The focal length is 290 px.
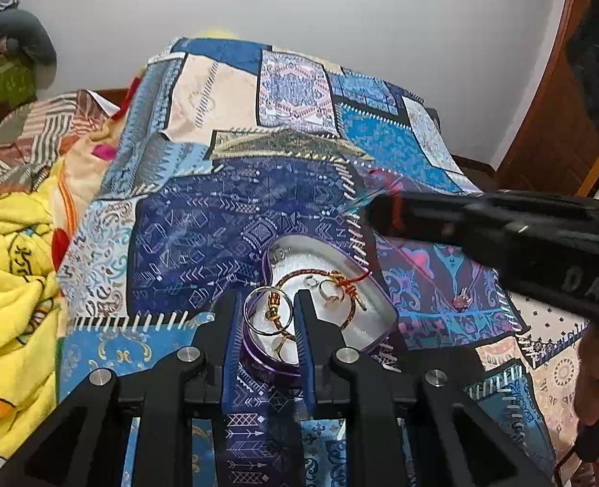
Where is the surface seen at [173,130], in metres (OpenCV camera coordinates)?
(-0.180, -0.162, 0.372)

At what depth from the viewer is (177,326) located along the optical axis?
196 millimetres

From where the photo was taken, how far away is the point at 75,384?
0.175 m

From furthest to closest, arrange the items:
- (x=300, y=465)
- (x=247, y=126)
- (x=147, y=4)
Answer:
(x=147, y=4) > (x=247, y=126) > (x=300, y=465)

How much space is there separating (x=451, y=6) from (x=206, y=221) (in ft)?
5.745

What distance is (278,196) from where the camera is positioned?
0.880ft

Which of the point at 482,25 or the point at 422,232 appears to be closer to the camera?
the point at 422,232

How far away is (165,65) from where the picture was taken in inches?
18.16

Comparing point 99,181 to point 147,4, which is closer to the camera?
point 99,181

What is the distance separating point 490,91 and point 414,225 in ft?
6.923

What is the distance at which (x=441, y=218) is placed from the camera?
0.325ft

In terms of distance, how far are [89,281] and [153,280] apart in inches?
2.90

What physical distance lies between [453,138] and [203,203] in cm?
202.8

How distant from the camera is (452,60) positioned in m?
1.299

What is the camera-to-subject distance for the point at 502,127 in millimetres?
1714

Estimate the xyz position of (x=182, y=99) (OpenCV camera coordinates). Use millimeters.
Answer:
(-202, -253, 439)

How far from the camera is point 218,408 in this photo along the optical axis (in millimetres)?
66

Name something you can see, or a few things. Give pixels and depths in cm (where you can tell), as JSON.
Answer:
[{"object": "red-and-gold bangle", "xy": [274, 303]}, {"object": "purple jewelry box", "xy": [381, 300], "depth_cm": 19.5}, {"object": "blue patchwork bedspread", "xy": [221, 214], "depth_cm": 24.0}]
